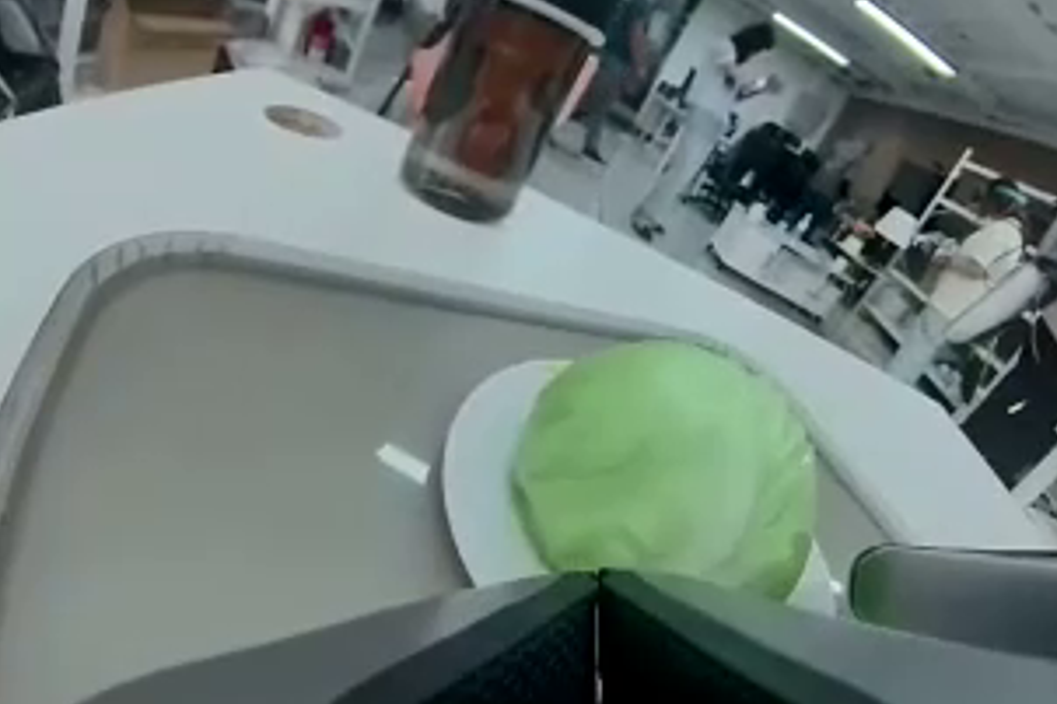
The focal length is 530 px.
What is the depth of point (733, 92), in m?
3.269
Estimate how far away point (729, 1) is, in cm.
503.4
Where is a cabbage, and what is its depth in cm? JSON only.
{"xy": [666, 471], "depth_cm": 12.5}
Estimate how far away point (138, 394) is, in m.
0.123
